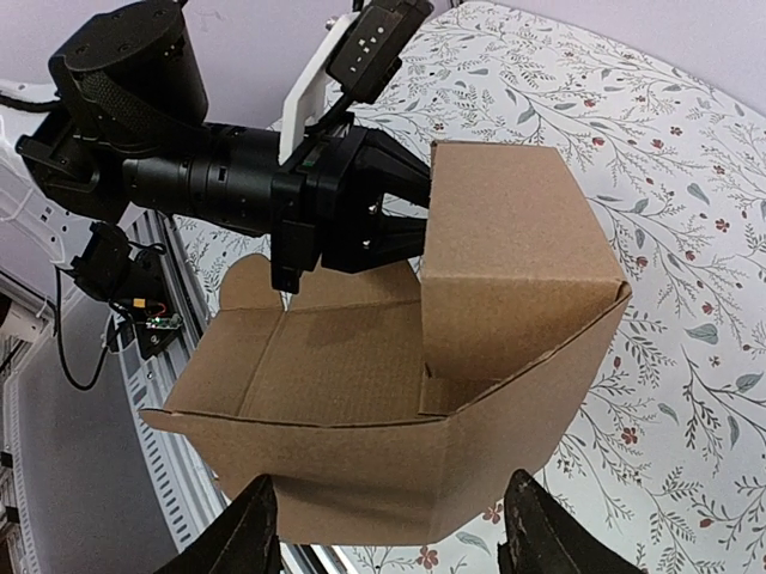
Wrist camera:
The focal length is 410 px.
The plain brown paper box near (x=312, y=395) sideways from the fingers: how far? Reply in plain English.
Measured left/right from the fingertips, the plain brown paper box sits 0.037 meters to the left.
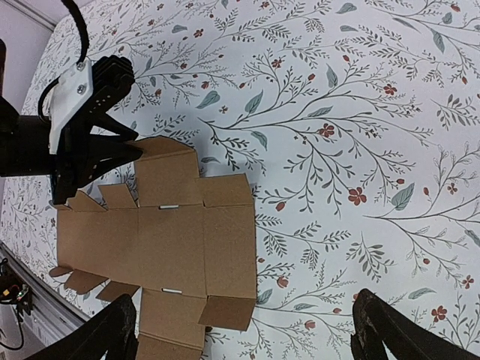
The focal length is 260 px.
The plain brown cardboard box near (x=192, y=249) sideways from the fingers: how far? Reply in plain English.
Measured left/right from the fingertips, the plain brown cardboard box sits 0.057 meters to the left.
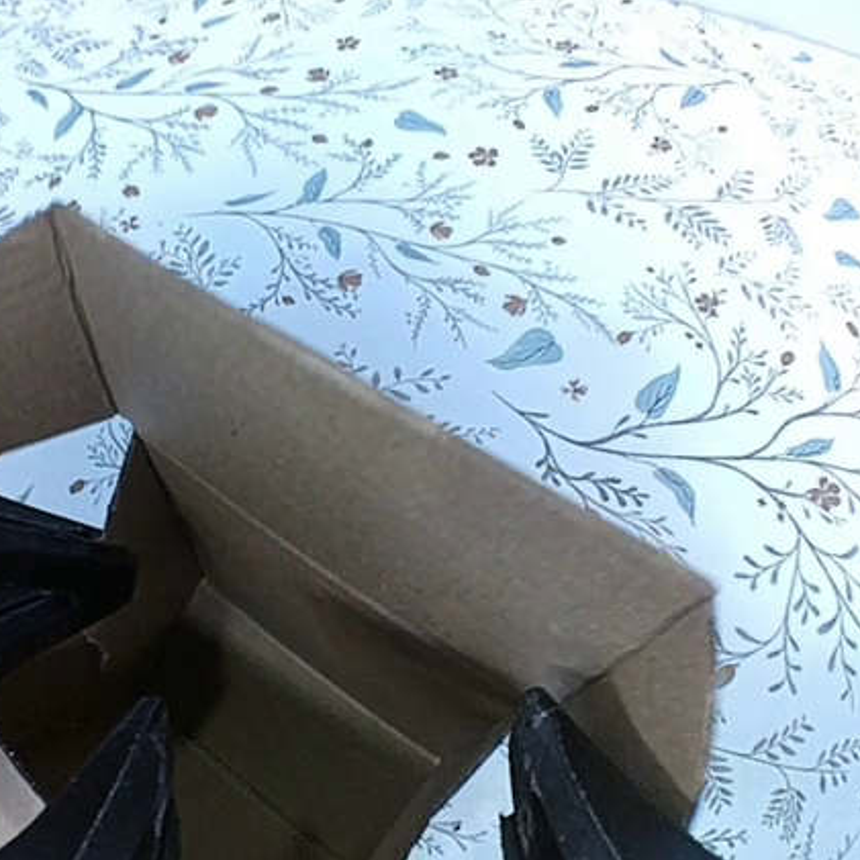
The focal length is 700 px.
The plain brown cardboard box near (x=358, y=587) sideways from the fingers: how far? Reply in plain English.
Measured left/right from the fingertips, the plain brown cardboard box sits 0.004 meters to the right.
